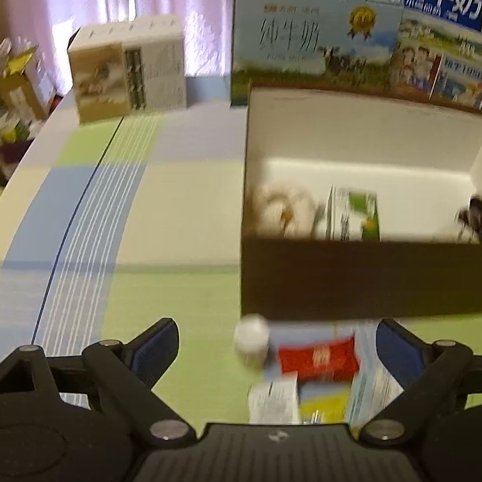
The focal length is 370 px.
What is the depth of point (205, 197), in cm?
43.6
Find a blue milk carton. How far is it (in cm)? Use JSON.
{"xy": [328, 34], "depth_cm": 51.1}
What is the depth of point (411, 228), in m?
0.43
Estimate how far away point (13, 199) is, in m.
0.40
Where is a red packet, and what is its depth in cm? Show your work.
Location: (325, 360)
Edges: (280, 368), (356, 357)
Size in the image = √((356 − 280)² + (368 − 357)²) = 77 px
True size ≈ 6.2 cm
Distance = focal length × true size / size in the image = 370 × 6.2 / 77 = 29.8 cm
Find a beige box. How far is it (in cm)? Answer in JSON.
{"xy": [424, 157], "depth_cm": 49.2}
